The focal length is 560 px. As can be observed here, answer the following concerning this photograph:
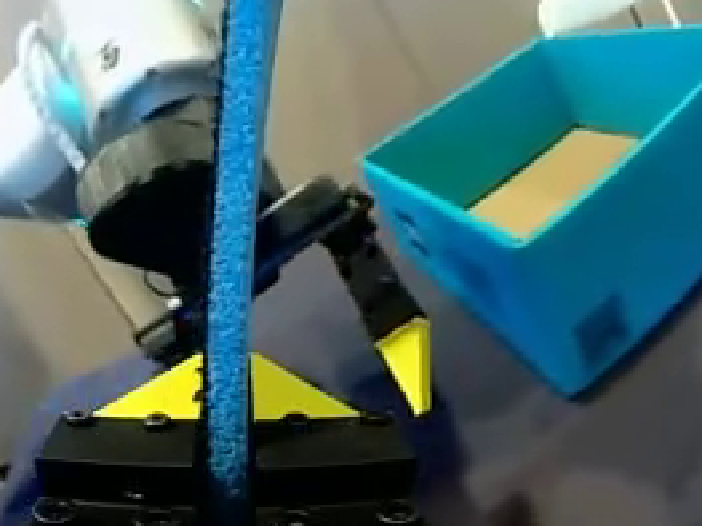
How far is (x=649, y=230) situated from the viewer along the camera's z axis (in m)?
0.357

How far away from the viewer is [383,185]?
0.591 meters

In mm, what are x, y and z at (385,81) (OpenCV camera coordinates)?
(126, -588, 1785)

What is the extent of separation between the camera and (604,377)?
386 millimetres

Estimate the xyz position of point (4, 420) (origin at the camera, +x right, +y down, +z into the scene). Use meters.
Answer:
(-1.390, 0.735, 1.981)

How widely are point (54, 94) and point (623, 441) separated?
1.457 ft

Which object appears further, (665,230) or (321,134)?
(321,134)

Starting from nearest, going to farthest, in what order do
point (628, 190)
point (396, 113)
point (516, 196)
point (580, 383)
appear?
1. point (628, 190)
2. point (580, 383)
3. point (516, 196)
4. point (396, 113)

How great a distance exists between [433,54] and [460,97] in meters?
1.244

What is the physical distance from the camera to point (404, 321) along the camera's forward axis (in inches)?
9.12

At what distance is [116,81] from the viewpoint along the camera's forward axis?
0.871 feet

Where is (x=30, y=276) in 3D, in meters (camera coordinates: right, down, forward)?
(-1.177, 0.089, 1.860)

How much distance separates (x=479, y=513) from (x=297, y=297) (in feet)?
1.567

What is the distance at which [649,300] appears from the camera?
1.238 ft

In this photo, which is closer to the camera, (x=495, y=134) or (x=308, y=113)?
(x=495, y=134)

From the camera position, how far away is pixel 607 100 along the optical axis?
2.019ft

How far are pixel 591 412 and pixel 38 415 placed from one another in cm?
82.8

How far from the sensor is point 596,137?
66.9 centimetres

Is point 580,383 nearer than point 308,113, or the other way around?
point 580,383

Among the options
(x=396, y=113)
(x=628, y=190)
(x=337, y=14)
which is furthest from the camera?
(x=396, y=113)

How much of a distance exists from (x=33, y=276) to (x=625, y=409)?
203.5cm

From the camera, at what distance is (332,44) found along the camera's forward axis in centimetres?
167.4

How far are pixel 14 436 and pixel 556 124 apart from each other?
2.325 m
